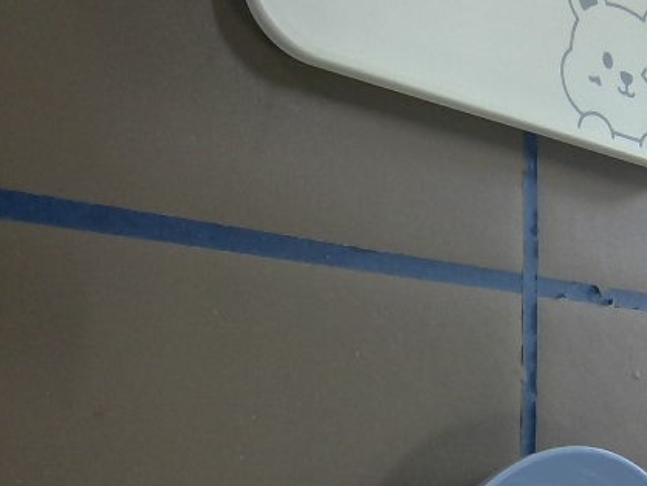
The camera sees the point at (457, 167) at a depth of 33.5 cm.
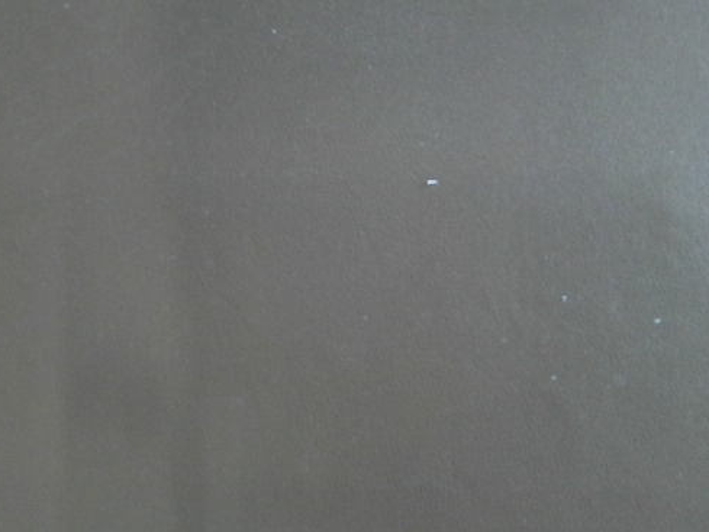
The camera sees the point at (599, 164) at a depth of 17.7 cm.
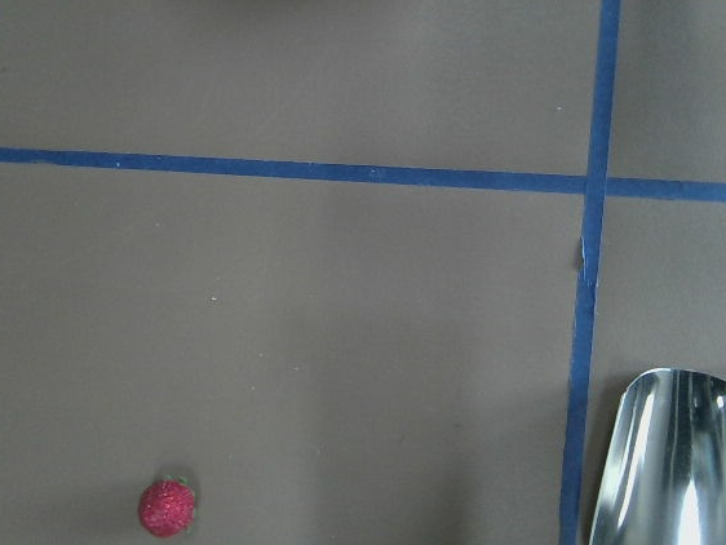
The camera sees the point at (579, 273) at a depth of 32.4 cm.
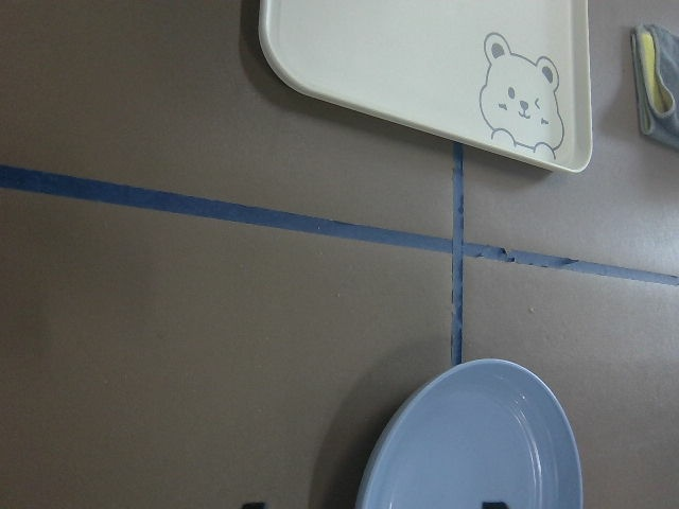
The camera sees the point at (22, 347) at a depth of 20.9 cm.
